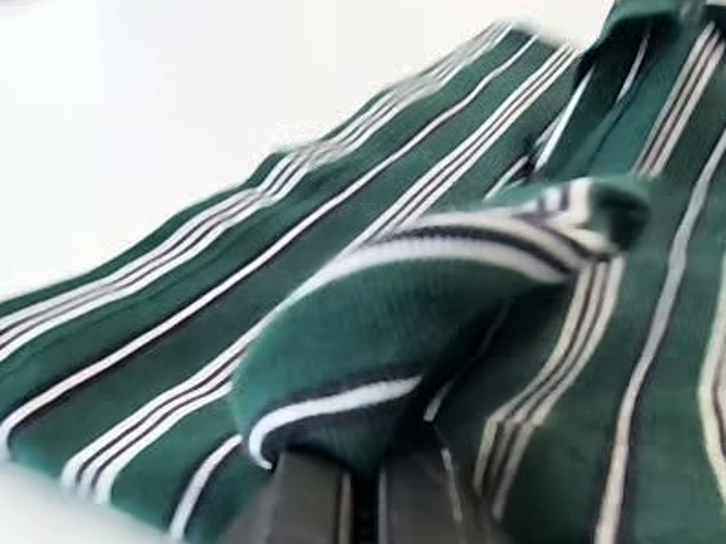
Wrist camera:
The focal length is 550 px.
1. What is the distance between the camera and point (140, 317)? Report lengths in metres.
~0.107 m.
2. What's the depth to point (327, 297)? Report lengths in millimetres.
~68 mm.
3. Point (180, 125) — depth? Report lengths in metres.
~0.216 m.
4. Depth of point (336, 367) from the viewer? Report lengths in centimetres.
~6.5 cm.
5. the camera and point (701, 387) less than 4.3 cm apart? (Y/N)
N.
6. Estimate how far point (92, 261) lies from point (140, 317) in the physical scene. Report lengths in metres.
~0.056 m.
